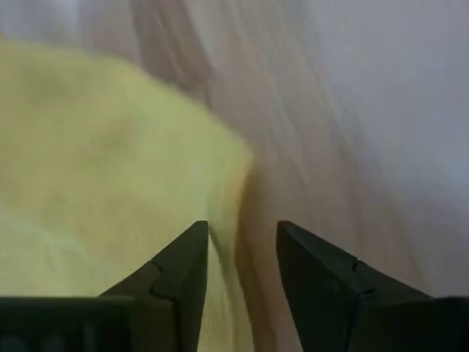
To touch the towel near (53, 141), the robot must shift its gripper 0.102 m to the left, 0.012 m up and 0.083 m forward.
